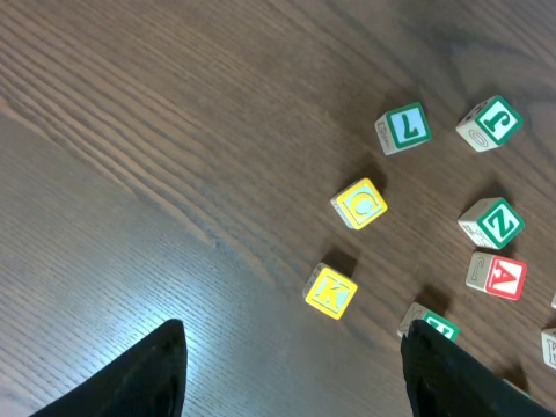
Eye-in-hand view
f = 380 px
Tell me how far into the scene the surface at column 272, row 225 sits, measured from the camera.
A: 143 centimetres
B: 31 centimetres
C: 66 centimetres
=> B
Estimate how far from the lens the surface at column 276, row 104 is.
A: 18 centimetres
B: 31 centimetres
C: 11 centimetres
=> B
Which one's further back, the surface at column 80, row 109 or the surface at column 447, row 348?
A: the surface at column 80, row 109
B: the surface at column 447, row 348
=> A
What's the z-distance of the surface at column 378, row 345 from the camera?
A: 76 centimetres
B: 31 centimetres
C: 118 centimetres
D: 48 centimetres
=> B
Need depth of the surface at column 346, row 168 from the camera.
A: 19 centimetres
B: 31 centimetres
=> B
Estimate the distance between the camera and the surface at column 39, row 313.
A: 43 centimetres
B: 31 centimetres
=> B
How far apart, point to point, are the surface at column 80, row 109 and the surface at column 378, row 345?
A: 10 centimetres
B: 31 centimetres
C: 18 centimetres
=> B
